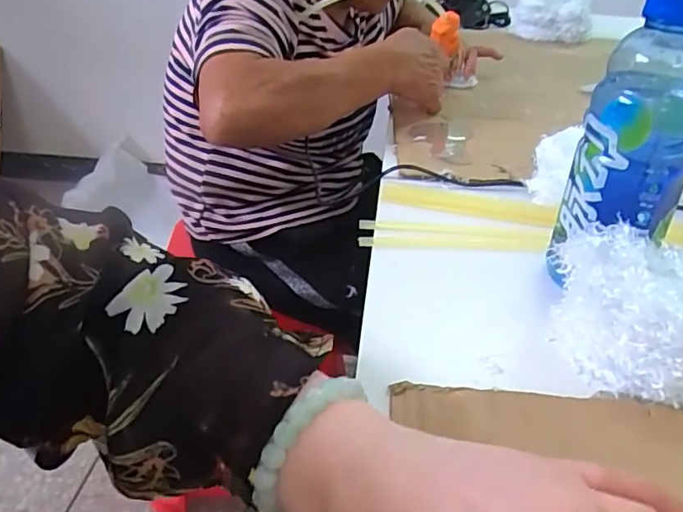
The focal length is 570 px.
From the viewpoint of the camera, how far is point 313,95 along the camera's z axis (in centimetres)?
59.3

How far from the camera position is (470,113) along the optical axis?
739mm

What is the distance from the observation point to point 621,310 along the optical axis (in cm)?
32.9

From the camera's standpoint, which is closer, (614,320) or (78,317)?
(78,317)

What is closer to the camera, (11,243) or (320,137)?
(11,243)

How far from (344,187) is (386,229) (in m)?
0.44

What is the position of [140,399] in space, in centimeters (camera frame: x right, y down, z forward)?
(-8.9, 6.3, 25.8)

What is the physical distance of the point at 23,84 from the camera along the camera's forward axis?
2.05 metres

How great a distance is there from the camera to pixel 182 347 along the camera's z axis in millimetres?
265

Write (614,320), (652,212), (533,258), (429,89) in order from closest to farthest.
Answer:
(614,320) < (652,212) < (533,258) < (429,89)

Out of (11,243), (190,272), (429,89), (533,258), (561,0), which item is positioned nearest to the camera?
(11,243)

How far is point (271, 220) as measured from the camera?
83.7cm

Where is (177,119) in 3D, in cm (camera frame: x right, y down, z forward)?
(-23.5, -19.7, 80.9)

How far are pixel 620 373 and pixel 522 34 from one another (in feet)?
3.55

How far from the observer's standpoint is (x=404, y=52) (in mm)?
670

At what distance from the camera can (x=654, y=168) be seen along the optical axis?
35.2 centimetres

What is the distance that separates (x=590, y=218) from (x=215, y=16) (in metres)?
0.48

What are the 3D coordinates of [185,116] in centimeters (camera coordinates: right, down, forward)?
(-22.1, -19.7, 79.4)

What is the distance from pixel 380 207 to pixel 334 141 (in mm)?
341

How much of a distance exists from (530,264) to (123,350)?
0.32 metres

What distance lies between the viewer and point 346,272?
0.81 meters

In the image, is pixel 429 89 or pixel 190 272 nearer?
pixel 190 272

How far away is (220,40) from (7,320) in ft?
1.56
